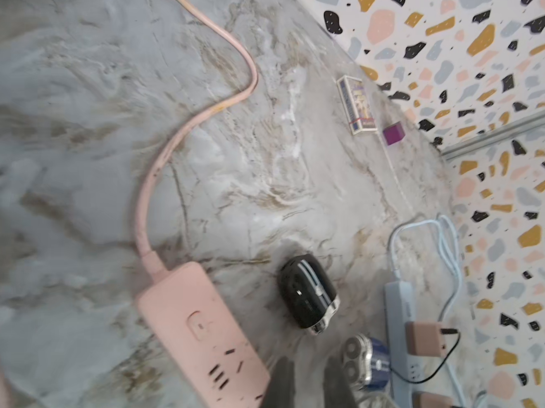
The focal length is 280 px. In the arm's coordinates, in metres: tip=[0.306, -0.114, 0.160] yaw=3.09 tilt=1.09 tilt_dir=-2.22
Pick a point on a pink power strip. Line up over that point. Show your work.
Pink power strip: pixel (187, 314)
Where the gripper would land: (169, 351)
Gap right in the image ~ 0.007 m
Gap up in the image ~ 0.020 m
Image right, in the arm's axes = (cos(yaw), sin(yaw)) = (cos(3.09), sin(3.09)) = (-0.999, 0.052)
Image up, in the arm's axes = (-sin(yaw), cos(yaw)) = (-0.052, -0.999)
Move = gap right * image right + gap up * image up = 0.007 * (-0.999, 0.052) + 0.020 * (-0.052, -0.999) = (-0.008, -0.020) m
Target = tip + move = (0.306, -0.114) + (-0.008, -0.020) = (0.298, -0.134) m
Distance to move = sqrt((-0.008)**2 + (-0.020)**2) = 0.022 m
Lined up before moving (within 0.02 m)? 0.022 >= 0.02, so no
